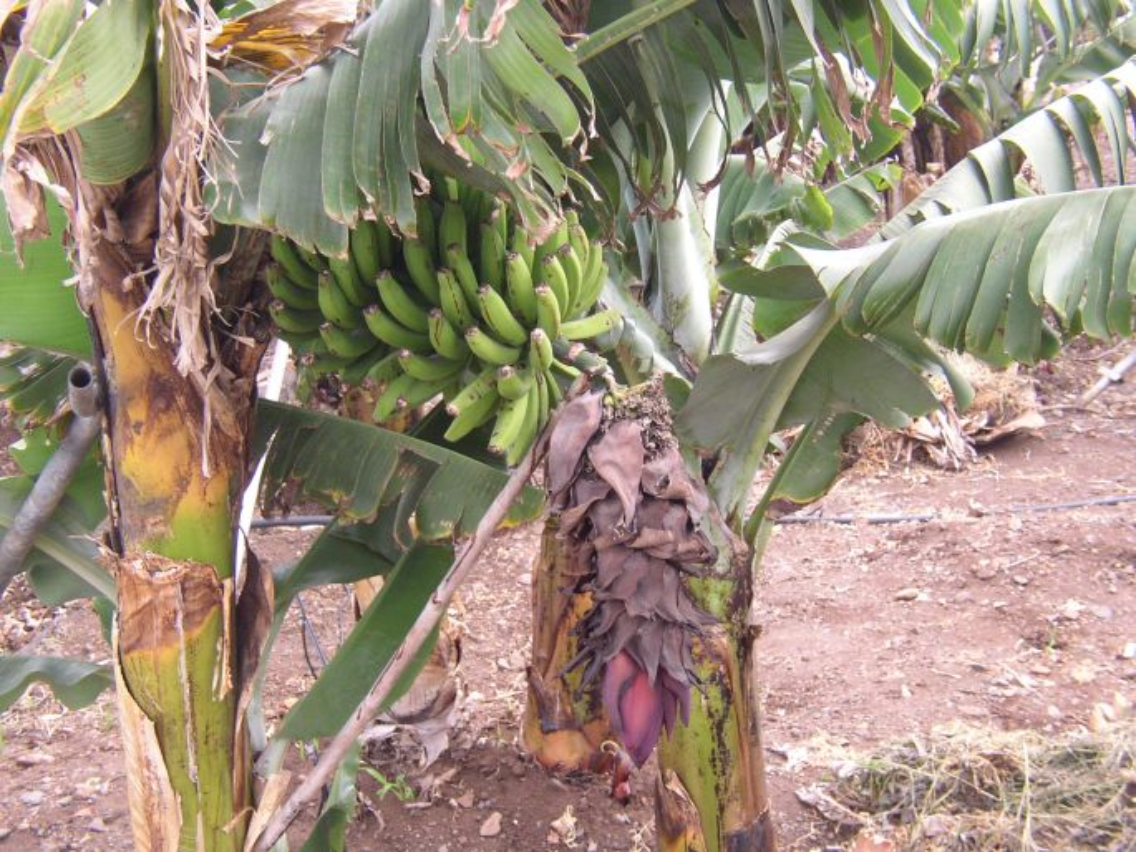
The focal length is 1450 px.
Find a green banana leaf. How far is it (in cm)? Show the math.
Position in the image: (378, 471)
Opposite edges: (256, 438), (534, 514)
Size in pixels = √((534 - 256)² + (514 - 438)²) = 288 px
True size ≈ 47.0 cm
Depth = focal length × true size / size in pixels = 1450 × 47.0 / 288 = 236.6 cm
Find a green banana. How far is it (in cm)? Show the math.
Position in the image: (526, 426)
Opposite edges: (513, 466), (536, 383)
Size in pixels = √((536 - 513)² + (466 - 383)²) = 86 px
True size ≈ 13.3 cm
Depth = focal length × true size / size in pixels = 1450 × 13.3 / 86 = 224.2 cm
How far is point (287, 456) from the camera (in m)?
2.417
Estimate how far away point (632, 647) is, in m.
1.838
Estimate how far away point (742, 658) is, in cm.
253.0
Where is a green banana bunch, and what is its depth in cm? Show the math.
Position in the image: (448, 314)
Opposite edges: (269, 290), (621, 330)
Size in pixels = √((621 - 269)² + (330 - 290)²) = 354 px
True size ≈ 53.6 cm
Depth = focal length × true size / size in pixels = 1450 × 53.6 / 354 = 219.5 cm
